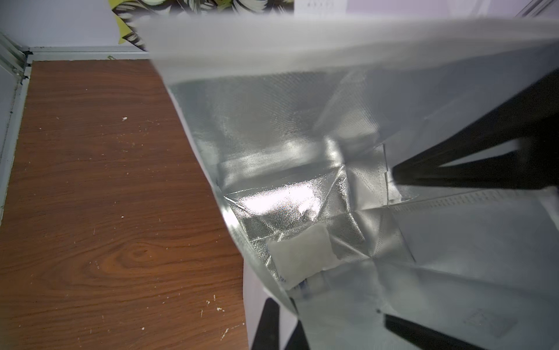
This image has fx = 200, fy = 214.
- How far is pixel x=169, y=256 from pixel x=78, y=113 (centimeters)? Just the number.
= 30.4
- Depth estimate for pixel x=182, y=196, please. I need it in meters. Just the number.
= 0.335
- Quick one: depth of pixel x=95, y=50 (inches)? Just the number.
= 16.0
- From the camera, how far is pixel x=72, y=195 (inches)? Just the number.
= 12.2
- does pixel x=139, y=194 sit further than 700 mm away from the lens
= Nope
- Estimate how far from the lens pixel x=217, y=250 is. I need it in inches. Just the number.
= 12.4
